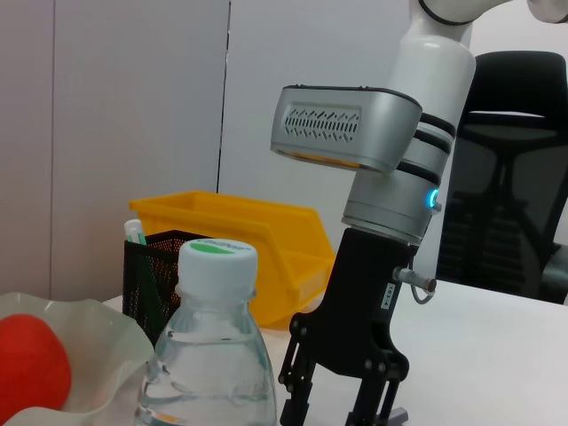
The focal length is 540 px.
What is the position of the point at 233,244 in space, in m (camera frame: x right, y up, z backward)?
(-0.018, -0.012, -0.221)

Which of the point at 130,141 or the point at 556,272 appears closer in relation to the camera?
the point at 130,141

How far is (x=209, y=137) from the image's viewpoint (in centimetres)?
92.0

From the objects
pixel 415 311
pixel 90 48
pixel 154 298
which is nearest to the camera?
pixel 154 298

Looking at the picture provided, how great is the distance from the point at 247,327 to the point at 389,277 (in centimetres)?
12.5

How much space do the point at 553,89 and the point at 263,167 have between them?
3.603 ft

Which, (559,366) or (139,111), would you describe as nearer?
(559,366)

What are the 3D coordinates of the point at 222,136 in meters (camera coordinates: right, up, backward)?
(-0.099, 0.141, -0.963)

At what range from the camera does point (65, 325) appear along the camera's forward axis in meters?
0.470

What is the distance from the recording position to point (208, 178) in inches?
36.99

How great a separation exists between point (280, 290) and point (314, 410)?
6.02 inches

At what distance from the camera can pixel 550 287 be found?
4.065 feet

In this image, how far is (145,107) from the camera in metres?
0.737

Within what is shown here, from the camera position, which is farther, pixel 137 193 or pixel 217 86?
pixel 217 86

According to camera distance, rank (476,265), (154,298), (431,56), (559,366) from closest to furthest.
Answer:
(431,56) → (154,298) → (559,366) → (476,265)

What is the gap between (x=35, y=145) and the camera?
22.55 inches

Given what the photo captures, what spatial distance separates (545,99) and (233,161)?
112.5cm

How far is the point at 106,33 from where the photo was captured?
0.646m

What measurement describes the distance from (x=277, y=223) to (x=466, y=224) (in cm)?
121.4

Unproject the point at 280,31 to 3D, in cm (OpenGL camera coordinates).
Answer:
(0.5, 30.7, -90.6)

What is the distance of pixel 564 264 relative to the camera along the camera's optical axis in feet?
4.219

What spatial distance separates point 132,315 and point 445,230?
1.465 metres

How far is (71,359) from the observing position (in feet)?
1.478
